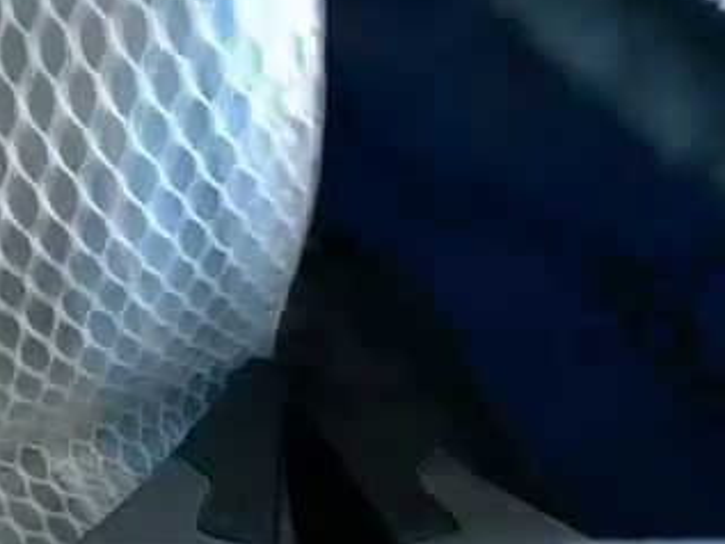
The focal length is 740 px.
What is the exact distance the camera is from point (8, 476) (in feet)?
0.316

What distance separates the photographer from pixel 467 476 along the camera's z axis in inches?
2.88

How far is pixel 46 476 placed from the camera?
0.097 m

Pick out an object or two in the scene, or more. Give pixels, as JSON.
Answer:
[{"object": "white mesh pocket", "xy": [101, 197]}]

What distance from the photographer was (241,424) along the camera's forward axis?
0.261ft

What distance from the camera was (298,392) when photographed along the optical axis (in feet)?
0.306

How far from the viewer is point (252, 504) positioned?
0.063 m

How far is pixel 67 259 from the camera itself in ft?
0.293

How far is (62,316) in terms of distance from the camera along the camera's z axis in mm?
92
